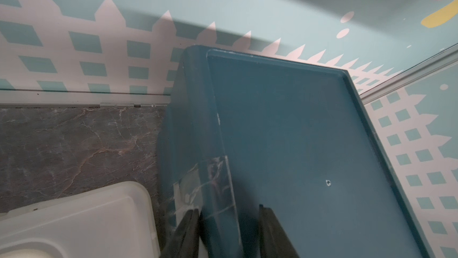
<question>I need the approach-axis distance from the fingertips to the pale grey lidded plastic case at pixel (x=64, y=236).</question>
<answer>About 1.8 cm, forward only.</answer>
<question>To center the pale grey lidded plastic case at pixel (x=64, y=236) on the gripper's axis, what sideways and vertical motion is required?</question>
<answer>Go 11.8 cm to the left and 4.2 cm down.</answer>
